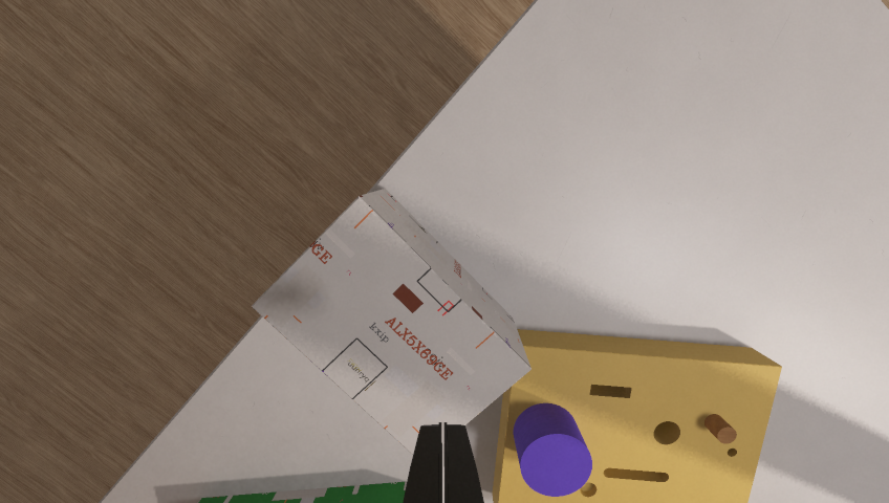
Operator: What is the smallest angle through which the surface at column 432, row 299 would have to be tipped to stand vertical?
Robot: About 90 deg.
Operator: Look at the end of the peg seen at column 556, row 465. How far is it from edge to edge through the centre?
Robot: About 4.8 cm.
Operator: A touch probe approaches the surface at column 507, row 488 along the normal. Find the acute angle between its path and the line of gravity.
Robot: About 0 deg.
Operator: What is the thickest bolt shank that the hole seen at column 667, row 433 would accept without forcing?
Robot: About 2.0 cm.
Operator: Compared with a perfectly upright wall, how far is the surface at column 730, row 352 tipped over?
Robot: About 0 deg.
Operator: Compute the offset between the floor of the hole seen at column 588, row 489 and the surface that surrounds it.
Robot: About 0.6 cm.
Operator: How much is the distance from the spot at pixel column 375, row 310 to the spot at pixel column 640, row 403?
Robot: About 21.3 cm.
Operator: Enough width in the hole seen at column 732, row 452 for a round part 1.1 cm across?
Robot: Nope.
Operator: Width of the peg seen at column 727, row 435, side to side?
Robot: About 1.3 cm.
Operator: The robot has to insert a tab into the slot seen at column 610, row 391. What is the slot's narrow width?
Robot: About 0.9 cm.
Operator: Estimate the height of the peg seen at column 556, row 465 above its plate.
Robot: About 3.7 cm.
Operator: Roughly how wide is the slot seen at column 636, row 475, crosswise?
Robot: About 0.9 cm.
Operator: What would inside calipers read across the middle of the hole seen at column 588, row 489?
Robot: About 1.3 cm.
